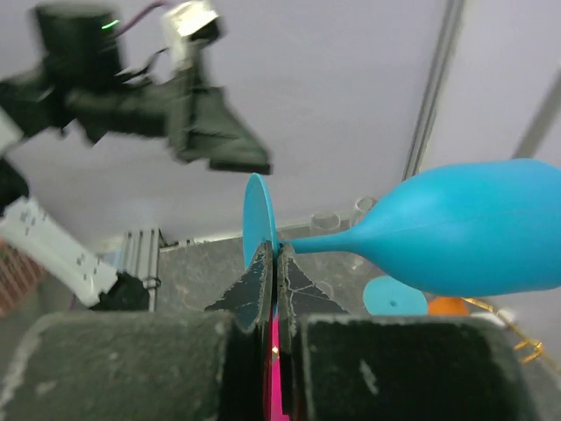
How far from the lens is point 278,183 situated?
92.8 cm

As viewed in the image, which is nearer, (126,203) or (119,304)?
(119,304)

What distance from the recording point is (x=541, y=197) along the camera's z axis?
0.166 metres

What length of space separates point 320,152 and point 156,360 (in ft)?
2.926

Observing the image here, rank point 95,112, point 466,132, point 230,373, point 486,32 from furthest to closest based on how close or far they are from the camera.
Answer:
point 466,132
point 486,32
point 95,112
point 230,373

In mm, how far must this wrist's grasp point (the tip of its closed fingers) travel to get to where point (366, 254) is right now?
55

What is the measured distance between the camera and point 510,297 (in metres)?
0.679

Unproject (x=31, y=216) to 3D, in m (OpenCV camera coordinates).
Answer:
(-0.377, 0.007, 0.514)

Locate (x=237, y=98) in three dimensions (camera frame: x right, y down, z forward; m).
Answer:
(-0.096, -0.251, 0.760)

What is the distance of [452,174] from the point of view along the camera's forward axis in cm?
17.8

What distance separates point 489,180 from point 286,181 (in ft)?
2.517

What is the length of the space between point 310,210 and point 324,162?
163 millimetres

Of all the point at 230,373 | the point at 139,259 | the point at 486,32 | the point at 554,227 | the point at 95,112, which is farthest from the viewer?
the point at 139,259

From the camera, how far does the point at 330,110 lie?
2.728ft

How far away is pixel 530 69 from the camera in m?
0.580

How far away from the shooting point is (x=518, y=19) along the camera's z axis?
59.0 cm

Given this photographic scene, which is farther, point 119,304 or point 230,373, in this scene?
point 119,304

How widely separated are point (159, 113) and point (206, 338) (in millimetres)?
333

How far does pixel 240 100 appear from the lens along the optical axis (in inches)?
30.03

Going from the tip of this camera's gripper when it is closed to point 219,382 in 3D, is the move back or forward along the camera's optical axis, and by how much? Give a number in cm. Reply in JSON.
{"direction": "back", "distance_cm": 11.6}

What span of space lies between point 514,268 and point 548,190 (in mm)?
43

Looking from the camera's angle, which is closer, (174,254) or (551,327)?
(551,327)

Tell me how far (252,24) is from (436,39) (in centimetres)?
43.0

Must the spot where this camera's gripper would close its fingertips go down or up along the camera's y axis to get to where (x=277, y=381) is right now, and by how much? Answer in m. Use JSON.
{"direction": "down", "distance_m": 0.035}

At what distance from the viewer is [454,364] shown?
0.031 metres

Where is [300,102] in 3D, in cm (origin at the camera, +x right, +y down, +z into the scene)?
(4.6, -25.6, 79.9)

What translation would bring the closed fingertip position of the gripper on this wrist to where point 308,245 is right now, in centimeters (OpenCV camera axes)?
(1.6, 0.0, 2.2)
